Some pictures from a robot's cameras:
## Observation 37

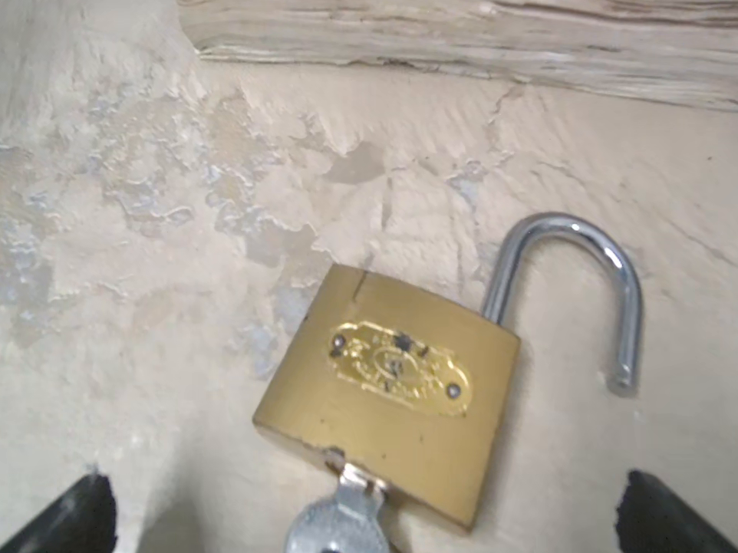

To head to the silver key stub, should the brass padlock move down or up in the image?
down
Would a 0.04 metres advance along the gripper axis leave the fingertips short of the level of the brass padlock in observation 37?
no
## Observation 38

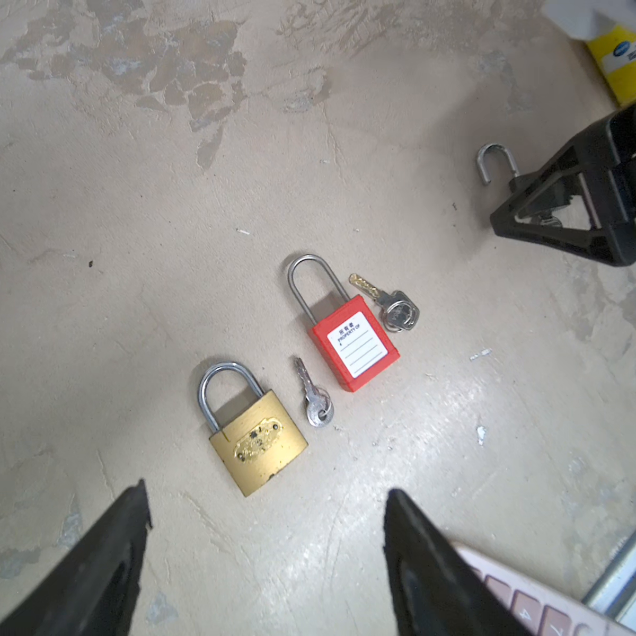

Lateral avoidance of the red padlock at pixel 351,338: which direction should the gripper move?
left
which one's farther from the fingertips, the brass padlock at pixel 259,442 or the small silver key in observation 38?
the small silver key
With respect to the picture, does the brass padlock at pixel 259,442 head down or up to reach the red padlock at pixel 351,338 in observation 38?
up
